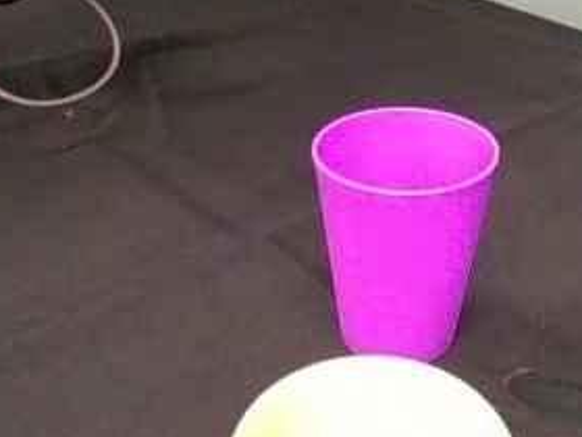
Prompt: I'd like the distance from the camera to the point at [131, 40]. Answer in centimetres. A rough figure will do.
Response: That's 62 centimetres.

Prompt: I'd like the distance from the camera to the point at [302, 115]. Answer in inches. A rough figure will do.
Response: 20 inches, roughly.

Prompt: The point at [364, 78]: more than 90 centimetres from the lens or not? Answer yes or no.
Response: No.

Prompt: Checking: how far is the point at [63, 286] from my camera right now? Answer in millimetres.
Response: That's 359 millimetres.

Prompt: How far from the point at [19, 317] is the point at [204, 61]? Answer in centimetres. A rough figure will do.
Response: It comes to 28 centimetres.

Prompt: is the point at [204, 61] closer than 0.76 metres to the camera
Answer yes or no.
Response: Yes.

